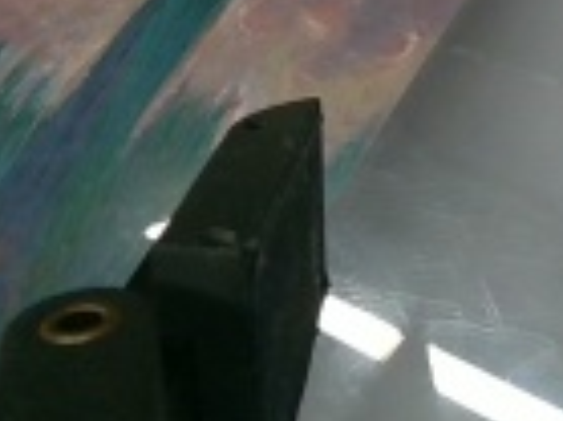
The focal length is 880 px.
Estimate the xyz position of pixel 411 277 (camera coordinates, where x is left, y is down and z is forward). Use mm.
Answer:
(-25, 13, 171)

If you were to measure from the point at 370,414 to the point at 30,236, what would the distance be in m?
0.067

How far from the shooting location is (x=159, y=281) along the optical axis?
2.98 inches

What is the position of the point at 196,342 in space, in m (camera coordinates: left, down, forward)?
(0.006, 0.010, 0.076)

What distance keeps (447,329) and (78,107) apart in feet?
0.254

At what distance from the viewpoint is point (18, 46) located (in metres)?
0.174

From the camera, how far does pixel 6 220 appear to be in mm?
154

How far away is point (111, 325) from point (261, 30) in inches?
3.73

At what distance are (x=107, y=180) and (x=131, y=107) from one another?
0.014 meters

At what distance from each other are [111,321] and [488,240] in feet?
0.353

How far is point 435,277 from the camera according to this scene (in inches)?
6.65

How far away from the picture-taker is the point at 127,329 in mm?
71

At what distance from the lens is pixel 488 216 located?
16.8 centimetres

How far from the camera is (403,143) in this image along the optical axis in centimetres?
18.0

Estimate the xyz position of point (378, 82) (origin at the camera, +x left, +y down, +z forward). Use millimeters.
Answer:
(-16, -21, 144)

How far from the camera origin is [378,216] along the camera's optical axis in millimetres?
178

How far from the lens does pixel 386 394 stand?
0.166 meters
